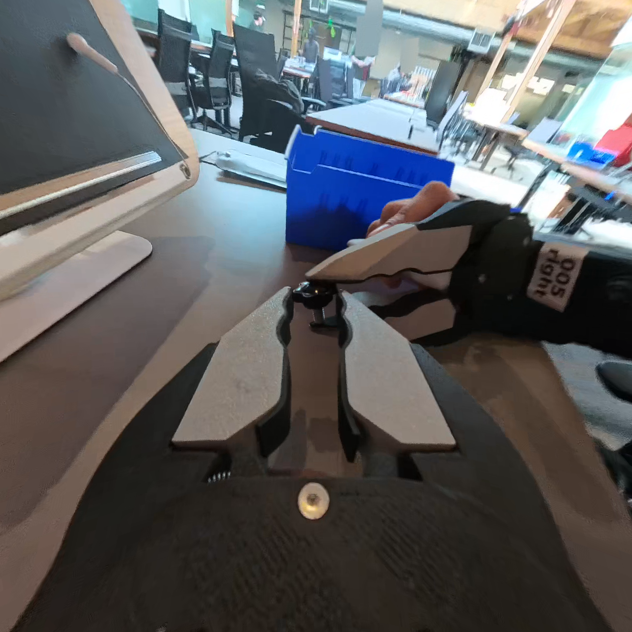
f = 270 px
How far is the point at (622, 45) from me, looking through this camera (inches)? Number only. 164.1
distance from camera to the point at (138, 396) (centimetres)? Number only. 17.5
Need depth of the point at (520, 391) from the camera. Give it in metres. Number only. 0.242
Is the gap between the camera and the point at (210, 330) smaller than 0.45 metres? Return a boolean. True
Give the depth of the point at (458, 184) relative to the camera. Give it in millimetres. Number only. 4071
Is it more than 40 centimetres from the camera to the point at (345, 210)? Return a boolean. False
